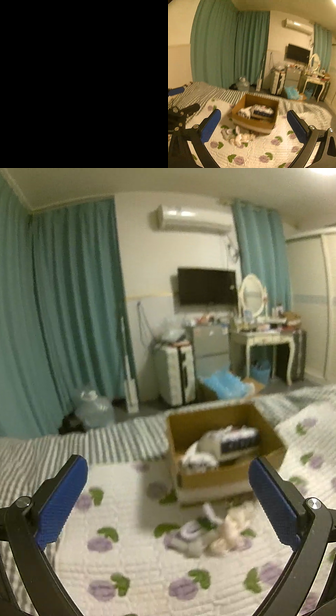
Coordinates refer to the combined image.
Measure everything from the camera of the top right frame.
**distance camera the cardboard box at pixel (254, 123)**
around 0.34 m

**what depth is the soft toys at pixel (238, 137) at**
around 0.31 m

**From where the camera stands, is the spot at (310, 71) or the spot at (218, 41) closer?**
the spot at (218, 41)

**If I'm looking through this camera, how far away is the spot at (211, 93)?**
around 0.64 m

**Using depth, how far is the cardboard box at pixel (254, 123) from the soft toys at pixel (238, 137)?**
around 0.10 m

**I'm trying to tell which is farther from the camera, the spot at (270, 44) or the spot at (200, 31).**
the spot at (270, 44)

**how far is the spot at (272, 76) from the spot at (200, 31) in real life**
around 1.91 m

